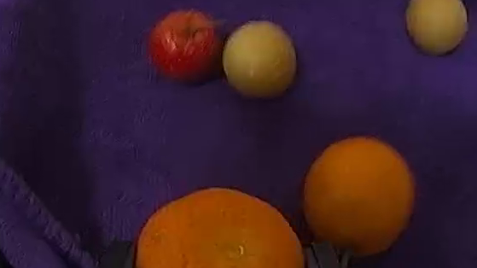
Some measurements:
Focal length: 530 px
Which side of the small red fruit near column 183, row 43, right or left from the camera's view, can a gripper come in from sideways with no risk of bumping the yellowish-green round fruit near column 258, row 57?
A: right
B: left
B
From the camera's view, which of left or right makes the statement 'the loose orange near column 358, row 194 lies to the ___ of the yellowish-green round fruit near column 258, row 57' untrue?
A: left
B: right
A
Asked to hand over the right-hand one of the two as seen in the picture, which would you give, the small red fruit near column 183, row 43 or the loose orange near column 358, row 194?
A: the loose orange
B: the small red fruit
A
